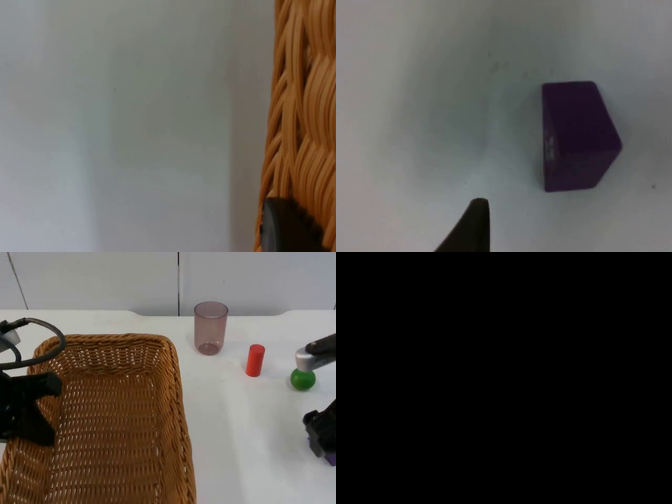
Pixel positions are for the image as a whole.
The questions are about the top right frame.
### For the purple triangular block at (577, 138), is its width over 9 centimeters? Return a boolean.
False

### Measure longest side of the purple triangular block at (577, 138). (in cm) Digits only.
6

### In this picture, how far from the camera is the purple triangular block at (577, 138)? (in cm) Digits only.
14

